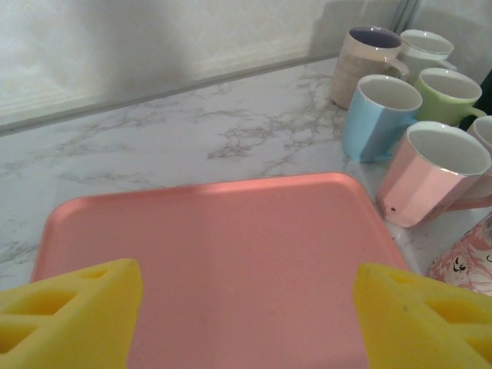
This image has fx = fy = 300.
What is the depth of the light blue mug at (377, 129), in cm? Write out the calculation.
True size ≈ 12.0 cm
Edges: (368, 162), (393, 78)
Size in pixels = sqrt((393 - 368)^2 + (162 - 78)^2) = 88 px
Depth = focal length * true size / size in pixels = 300 * 12.0 / 88 = 40.9 cm
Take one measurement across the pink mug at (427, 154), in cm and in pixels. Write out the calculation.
True size ≈ 10.1 cm
Edges: (419, 122), (442, 211)
Size in pixels = sqrt((442 - 419)^2 + (211 - 122)^2) = 92 px
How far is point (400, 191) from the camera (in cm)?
33.2
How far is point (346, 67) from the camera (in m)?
0.487
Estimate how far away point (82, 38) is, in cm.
42.8
